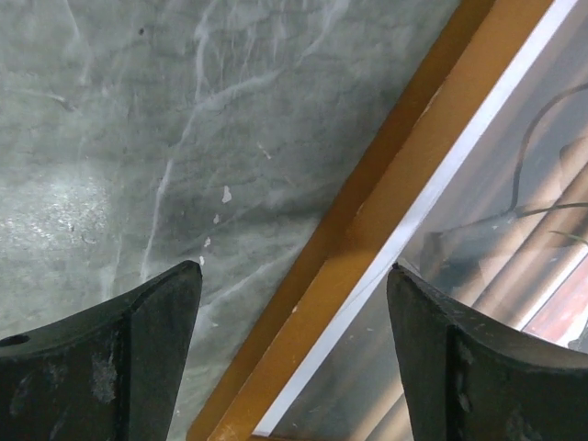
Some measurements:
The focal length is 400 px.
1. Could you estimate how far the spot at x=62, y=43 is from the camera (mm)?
The estimated depth of the spot at x=62, y=43 from the camera is 119mm.
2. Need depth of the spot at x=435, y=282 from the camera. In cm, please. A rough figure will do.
The spot at x=435, y=282 has a depth from the camera of 19cm.
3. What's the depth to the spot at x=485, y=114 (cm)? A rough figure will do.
From the lens, the spot at x=485, y=114 is about 15cm away.
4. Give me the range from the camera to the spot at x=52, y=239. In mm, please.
The camera sees the spot at x=52, y=239 at a depth of 145mm.
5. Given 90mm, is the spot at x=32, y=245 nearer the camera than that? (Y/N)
N
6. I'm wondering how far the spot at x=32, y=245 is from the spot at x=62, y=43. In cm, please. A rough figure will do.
Between the spot at x=62, y=43 and the spot at x=32, y=245, the distance is 7cm.
